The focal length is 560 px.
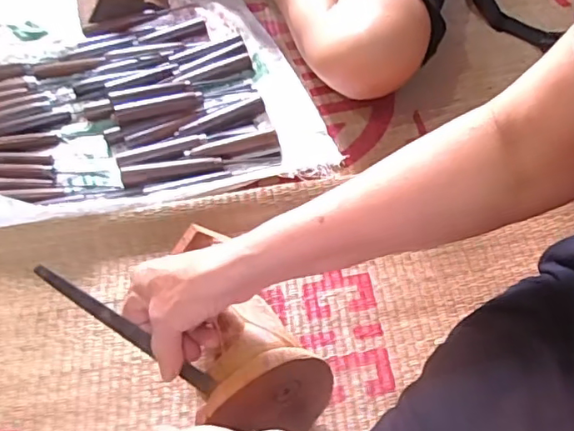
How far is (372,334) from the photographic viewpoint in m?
0.545

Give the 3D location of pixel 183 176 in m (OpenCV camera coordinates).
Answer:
(-0.120, -0.046, 0.667)

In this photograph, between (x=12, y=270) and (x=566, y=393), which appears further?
(x=12, y=270)

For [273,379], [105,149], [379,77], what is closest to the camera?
[273,379]

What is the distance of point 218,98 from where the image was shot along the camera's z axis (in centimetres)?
74.5

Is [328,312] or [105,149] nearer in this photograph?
[328,312]

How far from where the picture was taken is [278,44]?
2.640 ft

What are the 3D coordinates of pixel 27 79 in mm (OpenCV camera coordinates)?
(-349, -183, 788)

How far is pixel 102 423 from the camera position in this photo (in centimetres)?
52.0

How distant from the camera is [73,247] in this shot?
62.0cm

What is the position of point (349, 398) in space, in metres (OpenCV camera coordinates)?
(0.058, 0.169, 0.509)

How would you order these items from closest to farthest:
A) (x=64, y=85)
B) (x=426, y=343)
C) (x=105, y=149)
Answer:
(x=426, y=343) → (x=105, y=149) → (x=64, y=85)

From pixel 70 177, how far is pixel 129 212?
0.374 feet

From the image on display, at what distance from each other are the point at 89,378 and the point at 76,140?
1.029 ft

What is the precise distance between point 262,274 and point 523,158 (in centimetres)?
18.9

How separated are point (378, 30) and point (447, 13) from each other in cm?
28.5

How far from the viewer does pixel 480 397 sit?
0.340m

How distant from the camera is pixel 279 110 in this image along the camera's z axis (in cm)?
72.3

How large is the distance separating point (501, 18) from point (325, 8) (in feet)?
1.029

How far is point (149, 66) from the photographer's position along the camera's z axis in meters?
0.783

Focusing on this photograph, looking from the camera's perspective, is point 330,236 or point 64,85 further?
point 64,85

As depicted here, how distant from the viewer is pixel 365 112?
2.372ft

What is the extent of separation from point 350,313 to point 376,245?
0.615 feet
